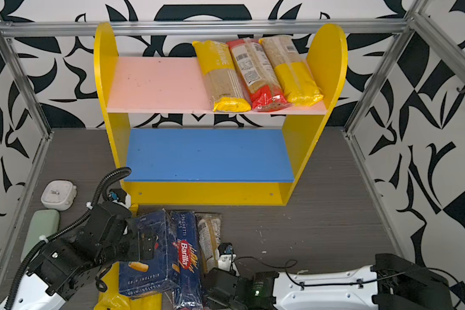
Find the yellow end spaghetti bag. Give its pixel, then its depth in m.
(299, 83), 0.719 m
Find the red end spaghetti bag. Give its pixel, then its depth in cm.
(258, 75), 72.9 cm
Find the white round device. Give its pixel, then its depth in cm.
(57, 194), 100.1 cm
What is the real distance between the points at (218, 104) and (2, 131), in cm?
72.8
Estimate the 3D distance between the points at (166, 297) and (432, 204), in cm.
75.9
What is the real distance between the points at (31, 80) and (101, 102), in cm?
56.7
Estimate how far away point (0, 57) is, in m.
1.000
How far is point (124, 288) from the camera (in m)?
0.784
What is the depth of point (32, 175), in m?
1.163
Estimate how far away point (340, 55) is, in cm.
64.7
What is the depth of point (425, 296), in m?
0.464
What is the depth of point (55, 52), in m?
1.016
